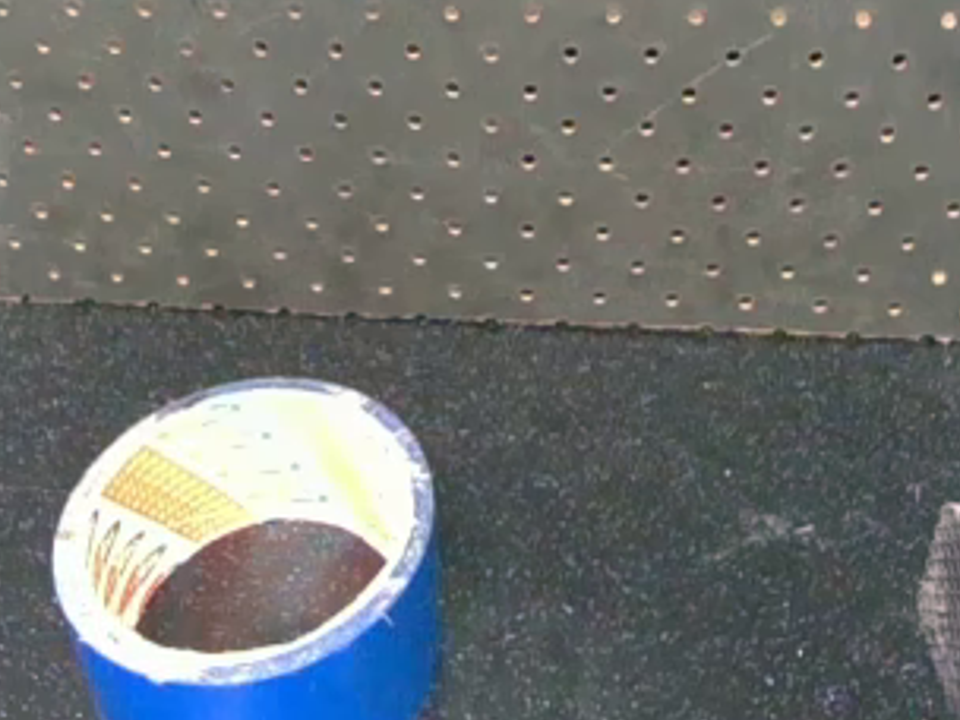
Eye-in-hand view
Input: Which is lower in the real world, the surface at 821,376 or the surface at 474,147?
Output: surface at 821,376
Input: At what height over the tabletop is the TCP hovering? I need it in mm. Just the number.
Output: 155
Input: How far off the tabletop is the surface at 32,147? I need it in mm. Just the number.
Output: 64
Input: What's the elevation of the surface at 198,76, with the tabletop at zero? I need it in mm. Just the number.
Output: 92
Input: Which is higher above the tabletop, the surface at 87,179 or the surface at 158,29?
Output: surface at 158,29
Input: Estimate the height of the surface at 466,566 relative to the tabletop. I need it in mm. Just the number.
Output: 0
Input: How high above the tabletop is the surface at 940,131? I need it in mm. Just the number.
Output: 79
